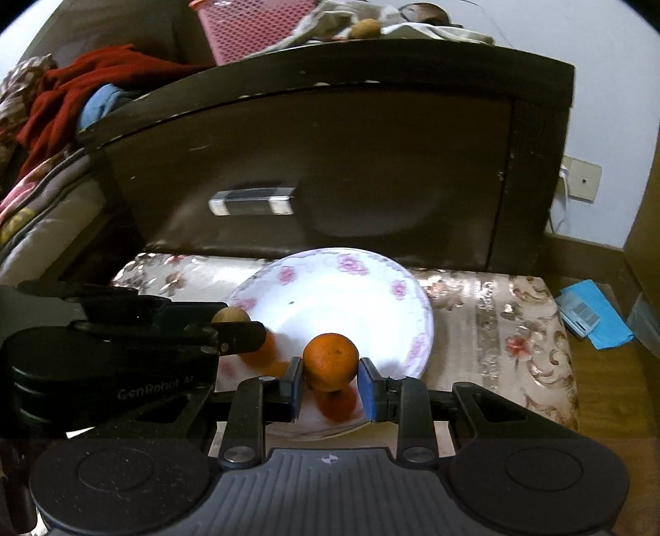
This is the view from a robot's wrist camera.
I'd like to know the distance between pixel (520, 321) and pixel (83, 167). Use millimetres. 588 mm
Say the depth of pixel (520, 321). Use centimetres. 23.6 cm
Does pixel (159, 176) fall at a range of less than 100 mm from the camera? no
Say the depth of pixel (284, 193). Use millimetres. 263 mm
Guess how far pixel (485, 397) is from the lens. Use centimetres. 7.7 cm
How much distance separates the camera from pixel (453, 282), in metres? 0.272 m
